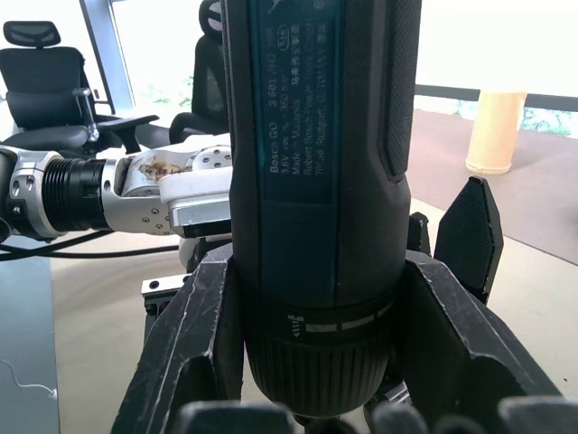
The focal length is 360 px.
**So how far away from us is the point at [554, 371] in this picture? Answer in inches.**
8.0 inches.

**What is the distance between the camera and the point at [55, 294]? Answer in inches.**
11.1 inches.

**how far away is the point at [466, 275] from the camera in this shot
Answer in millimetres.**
153 millimetres.

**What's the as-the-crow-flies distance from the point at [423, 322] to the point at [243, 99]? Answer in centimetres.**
5.5 centimetres.

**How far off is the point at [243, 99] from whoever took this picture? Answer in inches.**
2.5 inches.

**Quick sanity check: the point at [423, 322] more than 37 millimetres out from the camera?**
Yes.

